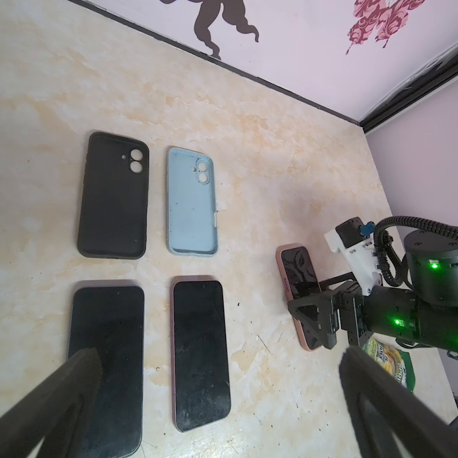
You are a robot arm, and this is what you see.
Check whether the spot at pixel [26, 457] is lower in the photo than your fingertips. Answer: Yes.
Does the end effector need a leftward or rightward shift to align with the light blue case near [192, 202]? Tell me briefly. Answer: The light blue case near [192, 202]? left.
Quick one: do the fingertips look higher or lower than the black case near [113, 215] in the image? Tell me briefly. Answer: In the image, the fingertips appear lower than the black case near [113, 215].
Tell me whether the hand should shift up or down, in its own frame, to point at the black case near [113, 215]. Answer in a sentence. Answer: It's down in the gripper's frame.
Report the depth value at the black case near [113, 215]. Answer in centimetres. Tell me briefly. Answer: Maybe 30.4 cm.
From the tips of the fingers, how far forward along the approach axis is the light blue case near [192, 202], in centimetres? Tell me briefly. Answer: Around 28.2 cm forward.
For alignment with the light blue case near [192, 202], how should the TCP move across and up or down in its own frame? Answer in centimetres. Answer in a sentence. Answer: It's 3.3 cm left and 6.0 cm down.
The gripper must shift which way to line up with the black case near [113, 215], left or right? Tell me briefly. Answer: Hmm, left.
